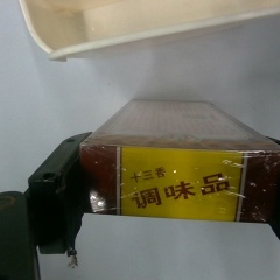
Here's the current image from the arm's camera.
Relative to the camera, the box at (182,169) sits at a depth of 7.3 centimetres.
Relative to the camera, the point at (197,157) sits at a depth of 7.1 centimetres.
Relative to the camera, the point at (251,190) sits at a depth of 7.4 centimetres.
Relative to the camera, the point at (67,174) sits at a depth of 7.2 centimetres.
Relative to the camera, the point at (184,21) sits at a depth of 17.5 centimetres.
Relative to the camera, the point at (153,257) sits at a depth of 22.5 centimetres.
The point at (155,261) sits 22.6 centimetres from the camera.
